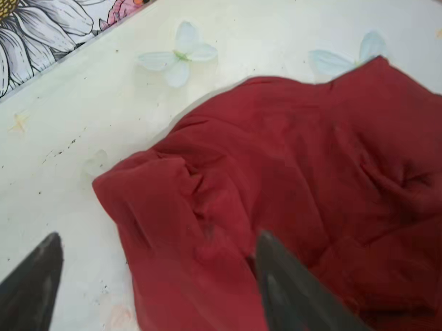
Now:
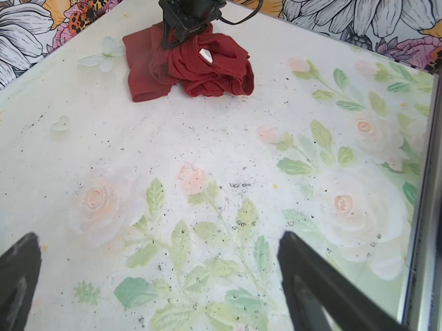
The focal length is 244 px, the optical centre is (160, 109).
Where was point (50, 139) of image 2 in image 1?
[79, 186]
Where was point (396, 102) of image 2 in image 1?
out of view
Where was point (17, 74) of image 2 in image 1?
[57, 57]
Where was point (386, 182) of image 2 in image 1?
out of view
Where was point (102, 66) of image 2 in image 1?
[170, 74]
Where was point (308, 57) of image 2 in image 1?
out of view
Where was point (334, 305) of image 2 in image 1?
on the gripper
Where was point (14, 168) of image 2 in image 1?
[26, 220]
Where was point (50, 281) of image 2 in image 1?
out of view
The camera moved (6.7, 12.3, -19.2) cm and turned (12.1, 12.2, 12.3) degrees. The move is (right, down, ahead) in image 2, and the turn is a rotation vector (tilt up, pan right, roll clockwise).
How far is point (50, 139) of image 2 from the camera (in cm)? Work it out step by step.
In image 1: (79, 186)
Lens distortion: small, but non-square pixels can throw off triangulation
Depth ≈ 44.3 cm
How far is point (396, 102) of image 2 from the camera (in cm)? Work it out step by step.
In image 1: out of view, so can't triangulate
Depth ≈ 44.7 cm
